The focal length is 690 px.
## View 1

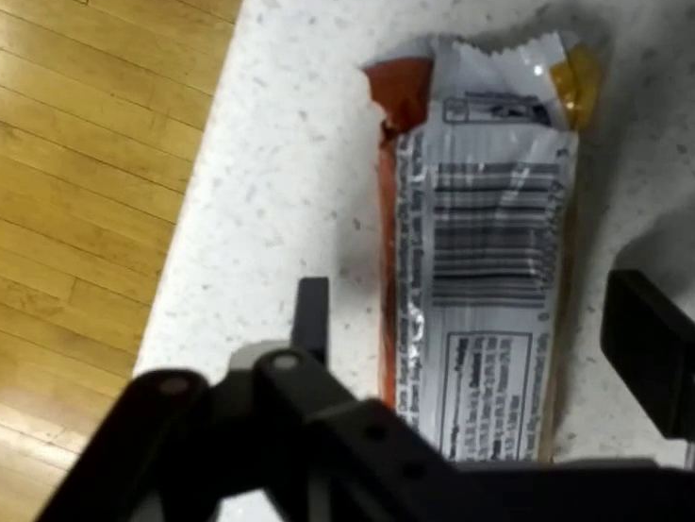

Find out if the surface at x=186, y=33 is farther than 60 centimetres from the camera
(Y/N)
Y

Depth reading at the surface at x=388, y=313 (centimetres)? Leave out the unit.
15.8

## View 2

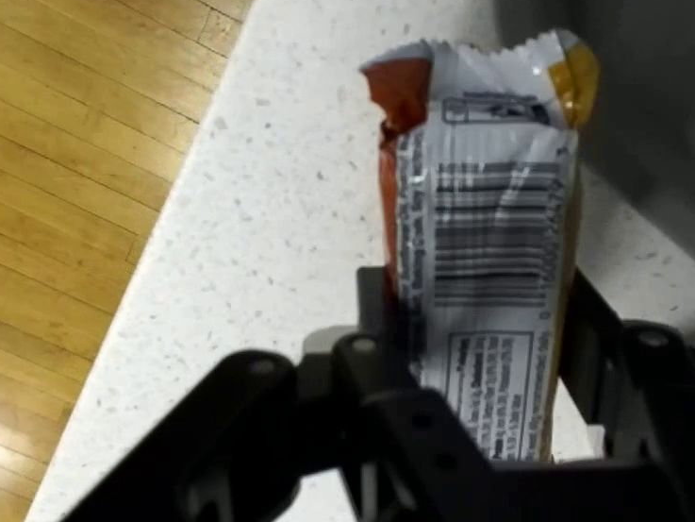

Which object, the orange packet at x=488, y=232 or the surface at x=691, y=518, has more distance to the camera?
orange packet at x=488, y=232

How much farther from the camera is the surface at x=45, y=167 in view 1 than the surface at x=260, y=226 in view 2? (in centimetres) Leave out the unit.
91.9

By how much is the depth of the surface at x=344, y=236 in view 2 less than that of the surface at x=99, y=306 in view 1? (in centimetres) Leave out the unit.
103.5

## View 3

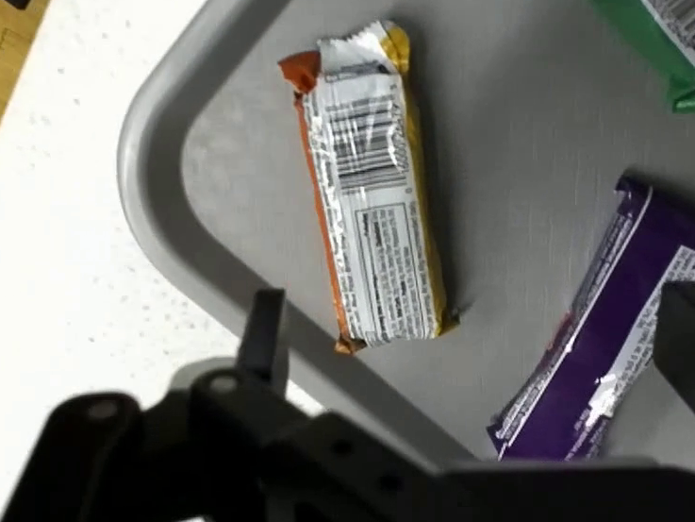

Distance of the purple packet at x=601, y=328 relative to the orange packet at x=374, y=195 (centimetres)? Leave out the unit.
10.1

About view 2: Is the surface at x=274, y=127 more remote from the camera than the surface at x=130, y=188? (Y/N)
N

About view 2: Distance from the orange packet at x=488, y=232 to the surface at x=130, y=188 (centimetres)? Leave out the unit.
110.2

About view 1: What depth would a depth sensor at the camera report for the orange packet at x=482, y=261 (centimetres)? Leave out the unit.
14.2

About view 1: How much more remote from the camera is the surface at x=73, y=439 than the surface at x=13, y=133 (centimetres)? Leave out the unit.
29.9

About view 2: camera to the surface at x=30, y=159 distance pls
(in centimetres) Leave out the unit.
114.5

